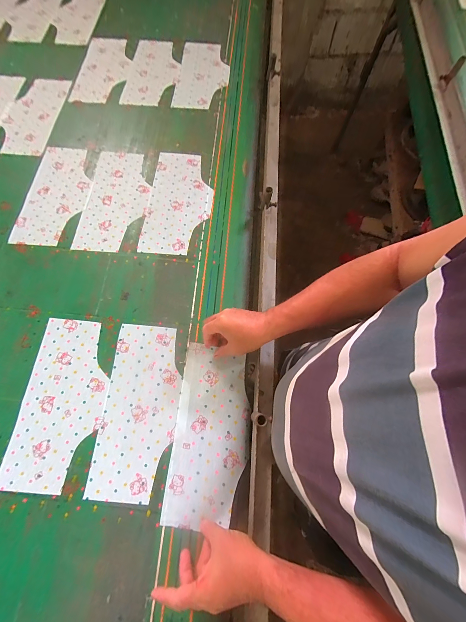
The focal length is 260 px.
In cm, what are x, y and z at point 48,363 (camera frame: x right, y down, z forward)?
(-39.2, 11.1, 52.3)

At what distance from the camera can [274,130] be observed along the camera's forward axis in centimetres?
80.8

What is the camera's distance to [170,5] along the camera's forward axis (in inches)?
39.79

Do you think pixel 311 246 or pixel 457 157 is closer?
pixel 457 157

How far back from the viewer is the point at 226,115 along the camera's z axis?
81.4 cm

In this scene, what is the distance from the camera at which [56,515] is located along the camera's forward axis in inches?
16.84

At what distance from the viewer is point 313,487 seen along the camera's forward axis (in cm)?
31.2

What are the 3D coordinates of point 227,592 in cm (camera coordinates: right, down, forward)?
(-0.8, 38.3, 33.8)

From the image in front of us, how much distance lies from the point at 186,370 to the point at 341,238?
1619 millimetres

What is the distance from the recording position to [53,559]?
40.6 centimetres

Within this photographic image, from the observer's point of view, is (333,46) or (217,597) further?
(333,46)

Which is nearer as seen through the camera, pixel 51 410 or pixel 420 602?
pixel 420 602

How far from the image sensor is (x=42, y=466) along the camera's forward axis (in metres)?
0.457

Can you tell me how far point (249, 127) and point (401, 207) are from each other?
91.1 centimetres

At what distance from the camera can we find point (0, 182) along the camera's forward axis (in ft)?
2.283

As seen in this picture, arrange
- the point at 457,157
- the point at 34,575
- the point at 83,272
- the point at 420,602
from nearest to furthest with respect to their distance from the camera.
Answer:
1. the point at 420,602
2. the point at 34,575
3. the point at 83,272
4. the point at 457,157

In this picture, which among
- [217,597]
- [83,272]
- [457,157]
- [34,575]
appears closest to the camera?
[217,597]

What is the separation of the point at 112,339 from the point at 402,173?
5.277 feet

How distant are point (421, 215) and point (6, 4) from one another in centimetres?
195.0

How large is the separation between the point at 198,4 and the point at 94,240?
112.6 cm

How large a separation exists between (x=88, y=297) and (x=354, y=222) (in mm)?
1773

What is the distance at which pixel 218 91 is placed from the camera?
33.52 inches

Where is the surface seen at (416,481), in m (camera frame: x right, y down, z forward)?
(0.149, 0.140, 0.213)
